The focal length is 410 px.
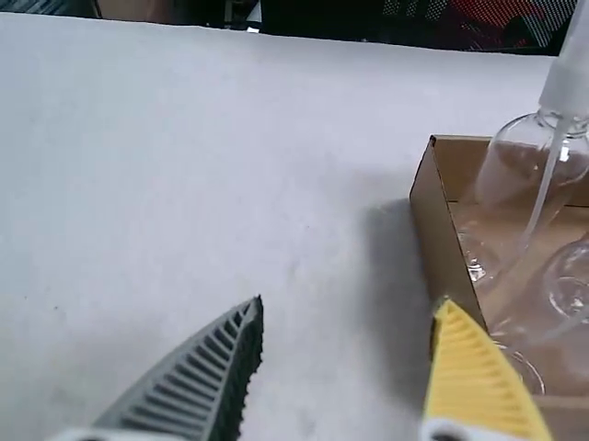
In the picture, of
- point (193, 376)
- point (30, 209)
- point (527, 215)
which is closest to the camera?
point (193, 376)

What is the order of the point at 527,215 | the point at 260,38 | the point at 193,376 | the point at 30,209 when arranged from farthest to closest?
1. the point at 260,38
2. the point at 30,209
3. the point at 527,215
4. the point at 193,376

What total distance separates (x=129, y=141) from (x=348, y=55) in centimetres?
23.7

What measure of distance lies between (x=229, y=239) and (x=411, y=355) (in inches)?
5.26

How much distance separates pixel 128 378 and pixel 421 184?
211mm

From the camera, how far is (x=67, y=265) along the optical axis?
260 mm

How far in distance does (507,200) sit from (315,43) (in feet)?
1.018

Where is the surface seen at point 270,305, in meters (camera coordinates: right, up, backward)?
(-0.015, -0.050, -0.247)

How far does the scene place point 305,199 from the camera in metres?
0.302

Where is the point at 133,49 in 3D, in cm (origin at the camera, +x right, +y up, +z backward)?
(-16.4, 17.7, -42.5)

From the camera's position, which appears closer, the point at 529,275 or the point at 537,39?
the point at 529,275

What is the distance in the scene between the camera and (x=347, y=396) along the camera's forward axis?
0.216 metres

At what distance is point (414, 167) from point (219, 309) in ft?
0.613

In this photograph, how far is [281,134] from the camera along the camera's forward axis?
0.348m

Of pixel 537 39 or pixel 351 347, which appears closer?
pixel 351 347

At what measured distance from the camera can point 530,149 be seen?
187 millimetres

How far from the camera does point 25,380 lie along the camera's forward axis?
215mm

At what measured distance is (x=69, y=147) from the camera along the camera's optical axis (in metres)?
0.329

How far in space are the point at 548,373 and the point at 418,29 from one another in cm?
51.1

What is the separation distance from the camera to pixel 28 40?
430 mm

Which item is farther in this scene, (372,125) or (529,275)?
(372,125)

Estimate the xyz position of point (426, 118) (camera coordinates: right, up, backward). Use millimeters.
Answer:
(116, 92, -367)

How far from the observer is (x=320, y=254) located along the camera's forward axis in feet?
0.894
